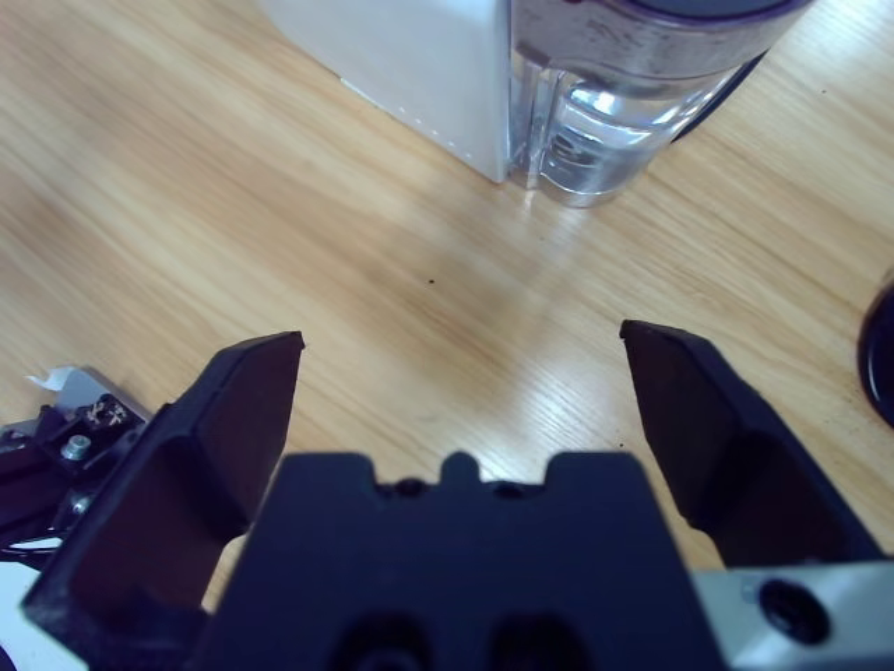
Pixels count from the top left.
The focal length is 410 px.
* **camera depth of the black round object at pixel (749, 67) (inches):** 9.4
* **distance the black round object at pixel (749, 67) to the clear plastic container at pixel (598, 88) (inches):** 7.3
